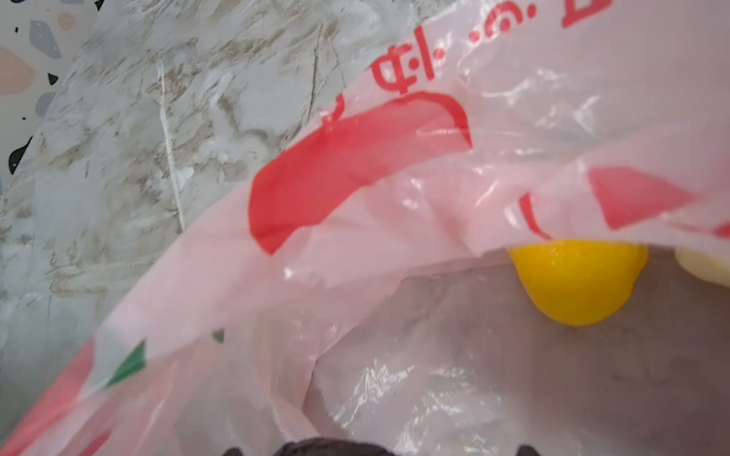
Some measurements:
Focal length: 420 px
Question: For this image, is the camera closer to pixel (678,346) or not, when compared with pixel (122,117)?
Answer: Yes.

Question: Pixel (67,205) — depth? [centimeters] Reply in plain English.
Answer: In camera coordinates, pixel (67,205) has a depth of 39.5 cm.

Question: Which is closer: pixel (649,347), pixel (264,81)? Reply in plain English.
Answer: Looking at pixel (649,347) and pixel (264,81), the camera sits closer to pixel (649,347).

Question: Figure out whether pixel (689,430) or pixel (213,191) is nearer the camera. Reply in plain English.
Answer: Comparing how far pixel (213,191) and pixel (689,430) are from the camera, the nearer is pixel (689,430).

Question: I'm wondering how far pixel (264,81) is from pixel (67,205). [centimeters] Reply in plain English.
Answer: A string stretched from pixel (67,205) to pixel (264,81) would measure 22.4 cm.

